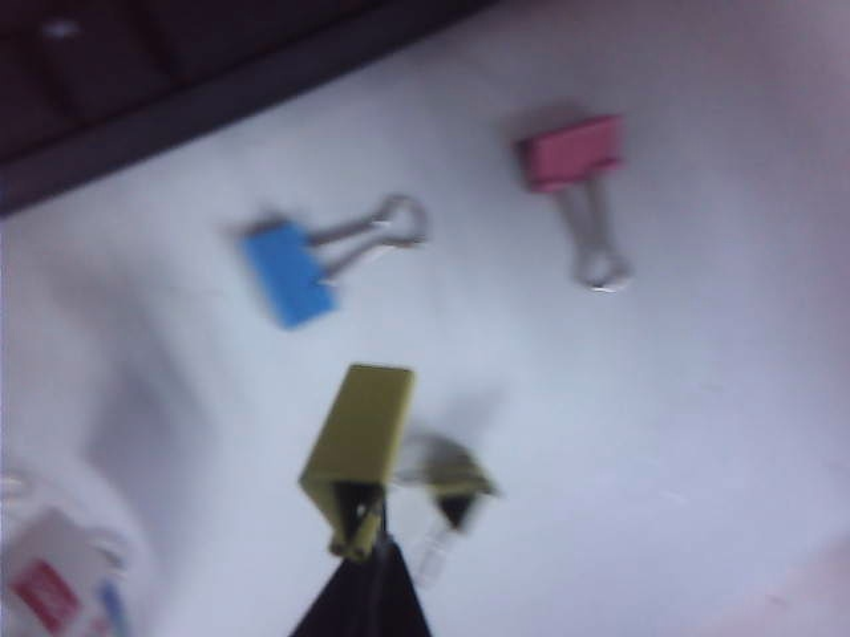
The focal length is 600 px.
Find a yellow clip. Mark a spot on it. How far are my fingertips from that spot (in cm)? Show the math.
Where the fingertips would meet: at (377, 561), depth ≈ 9.5 cm
Yellow clip: at (347, 474), depth ≈ 8.0 cm
Ahead = object depth - fingertip depth = 8.0 - 9.5 = -1.5 cm
Right of the fingertips ≈ -0.3 cm
Down from the fingertips ≈ -1.7 cm
Distance = √(ahead² + right² + down²) = √((-1.5)² + (-0.3)² + (-1.7)²) = 2.3 cm
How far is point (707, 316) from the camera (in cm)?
18.5
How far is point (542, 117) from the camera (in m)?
0.171
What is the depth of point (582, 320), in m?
0.178
